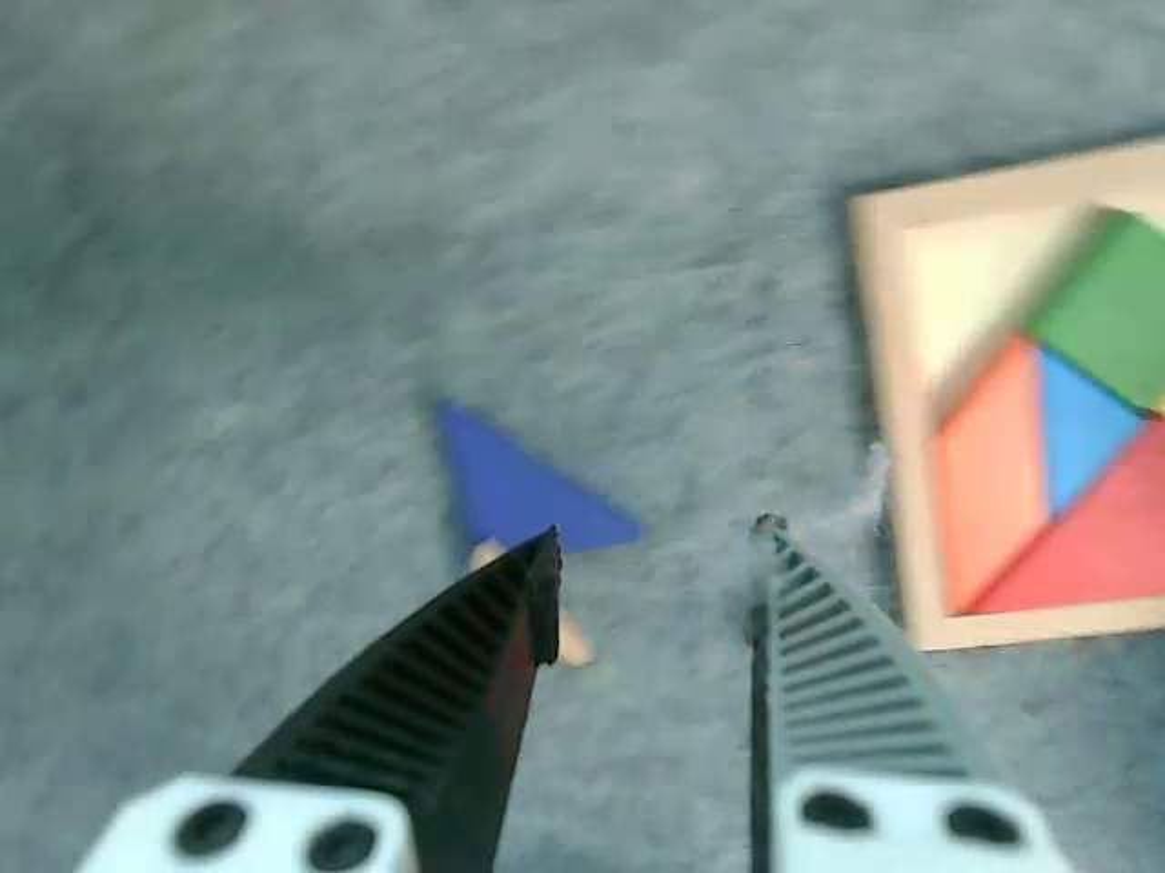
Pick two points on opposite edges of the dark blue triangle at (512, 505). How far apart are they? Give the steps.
Physical size: about 2.7 cm
Edges: (490, 538), (544, 460)
Apparent size = sqrt((544 - 490)^2 + (538 - 460)^2) = 95 px
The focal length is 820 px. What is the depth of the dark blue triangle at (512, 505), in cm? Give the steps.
Distance from the camera = focal length * physical size / apparent size = 820 * 2.7 / 95 = 23.3 cm
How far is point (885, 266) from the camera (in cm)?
19.8
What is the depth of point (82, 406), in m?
0.231
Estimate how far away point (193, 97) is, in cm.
20.8
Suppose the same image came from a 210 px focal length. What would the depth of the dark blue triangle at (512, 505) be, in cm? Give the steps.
Distance from the camera = focal length * physical size / apparent size = 210 * 2.7 / 95 = 6.0 cm
